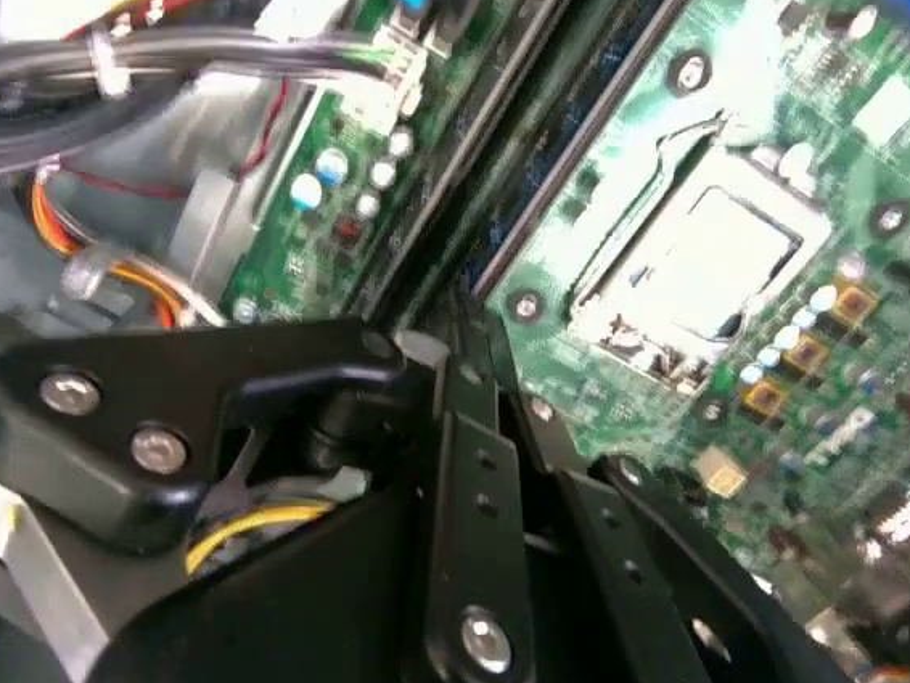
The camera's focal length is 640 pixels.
<question>What is the true length of the square silver processor, not its size in pixels? [mm]</question>
<answer>I'd say 66mm.</answer>
<question>How much distance separates the camera from the square silver processor? [mm]</question>
<answer>179mm, roughly.</answer>
